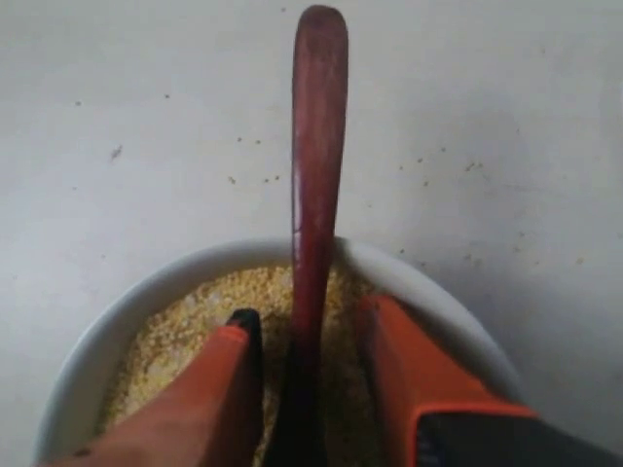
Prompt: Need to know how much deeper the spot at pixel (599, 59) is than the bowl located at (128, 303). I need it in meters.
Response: 0.052 m

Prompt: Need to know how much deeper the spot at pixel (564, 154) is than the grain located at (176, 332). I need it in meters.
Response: 0.042 m

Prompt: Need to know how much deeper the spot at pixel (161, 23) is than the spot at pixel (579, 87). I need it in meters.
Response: 0.031 m

